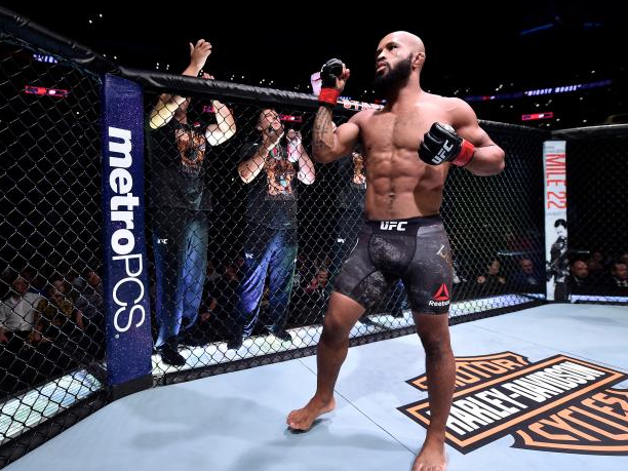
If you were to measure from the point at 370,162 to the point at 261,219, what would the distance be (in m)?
1.21

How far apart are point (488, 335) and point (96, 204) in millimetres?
2347

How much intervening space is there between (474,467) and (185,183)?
1.84 m

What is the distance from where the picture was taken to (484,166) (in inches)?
47.6

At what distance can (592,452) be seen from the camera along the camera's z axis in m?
1.22

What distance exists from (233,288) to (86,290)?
1.33 meters

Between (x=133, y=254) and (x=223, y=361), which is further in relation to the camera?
(x=223, y=361)

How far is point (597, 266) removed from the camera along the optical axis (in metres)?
4.61

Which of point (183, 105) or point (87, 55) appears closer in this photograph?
point (87, 55)

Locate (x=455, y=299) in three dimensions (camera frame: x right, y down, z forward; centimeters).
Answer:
(136, 61, 353)

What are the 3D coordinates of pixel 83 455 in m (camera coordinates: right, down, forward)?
(-0.77, 0.74, 1.26)

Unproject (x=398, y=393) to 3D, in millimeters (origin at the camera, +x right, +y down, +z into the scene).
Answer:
(382, 711, 1651)

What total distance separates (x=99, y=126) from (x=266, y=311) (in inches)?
85.0

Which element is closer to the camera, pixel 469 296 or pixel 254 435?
pixel 254 435

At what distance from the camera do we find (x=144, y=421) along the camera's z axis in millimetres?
1452

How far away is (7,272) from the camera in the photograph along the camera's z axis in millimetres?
3574

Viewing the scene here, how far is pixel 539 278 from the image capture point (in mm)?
3274

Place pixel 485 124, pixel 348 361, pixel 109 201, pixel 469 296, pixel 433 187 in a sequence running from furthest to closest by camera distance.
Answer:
pixel 469 296 > pixel 485 124 > pixel 348 361 > pixel 109 201 > pixel 433 187

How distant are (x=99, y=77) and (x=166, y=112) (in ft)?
1.47

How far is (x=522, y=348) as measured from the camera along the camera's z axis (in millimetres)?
2132

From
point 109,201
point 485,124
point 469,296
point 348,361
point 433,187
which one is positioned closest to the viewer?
point 433,187

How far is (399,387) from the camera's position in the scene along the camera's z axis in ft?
5.59

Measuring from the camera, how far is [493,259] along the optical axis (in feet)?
17.6
